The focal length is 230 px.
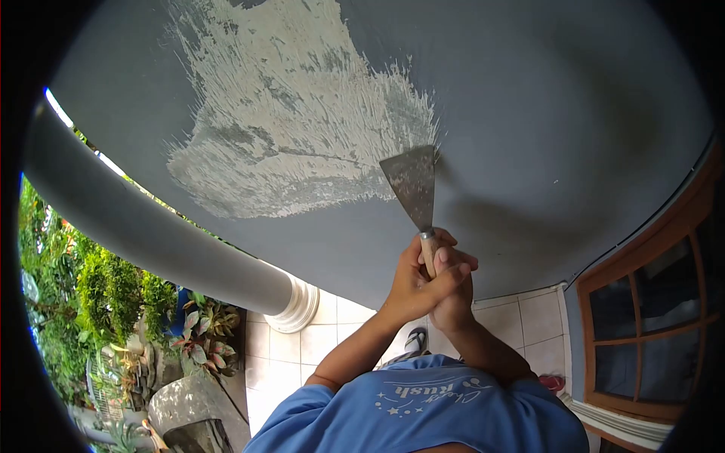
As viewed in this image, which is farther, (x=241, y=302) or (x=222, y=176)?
(x=241, y=302)

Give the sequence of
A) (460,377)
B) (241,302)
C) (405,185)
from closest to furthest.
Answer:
(405,185), (460,377), (241,302)

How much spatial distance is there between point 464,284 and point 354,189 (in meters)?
0.177

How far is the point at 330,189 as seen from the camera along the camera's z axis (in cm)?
28.9

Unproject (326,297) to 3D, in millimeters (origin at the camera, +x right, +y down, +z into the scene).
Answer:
(-329, 461, 1550)

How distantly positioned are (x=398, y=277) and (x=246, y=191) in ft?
0.762

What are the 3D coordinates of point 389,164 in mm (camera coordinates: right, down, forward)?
(16, -65, 218)

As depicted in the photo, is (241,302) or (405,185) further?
(241,302)

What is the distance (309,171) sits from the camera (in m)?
0.255

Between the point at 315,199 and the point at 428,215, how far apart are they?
0.152 m

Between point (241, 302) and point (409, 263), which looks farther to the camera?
point (241, 302)

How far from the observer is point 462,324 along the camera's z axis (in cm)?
25.3

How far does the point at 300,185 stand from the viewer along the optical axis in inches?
10.87

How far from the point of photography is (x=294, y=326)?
1485 mm

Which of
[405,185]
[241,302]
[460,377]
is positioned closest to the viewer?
[405,185]

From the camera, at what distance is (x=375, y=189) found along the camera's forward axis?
0.294 metres

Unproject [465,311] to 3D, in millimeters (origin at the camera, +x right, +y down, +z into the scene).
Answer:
(110, 95, 251)

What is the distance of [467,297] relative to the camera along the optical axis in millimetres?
251

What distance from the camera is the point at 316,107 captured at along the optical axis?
6.98 inches

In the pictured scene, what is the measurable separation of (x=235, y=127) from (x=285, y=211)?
0.546 feet

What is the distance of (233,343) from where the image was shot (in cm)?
153.0

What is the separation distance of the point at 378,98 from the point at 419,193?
0.351 feet

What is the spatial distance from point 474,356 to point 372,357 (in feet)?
0.508
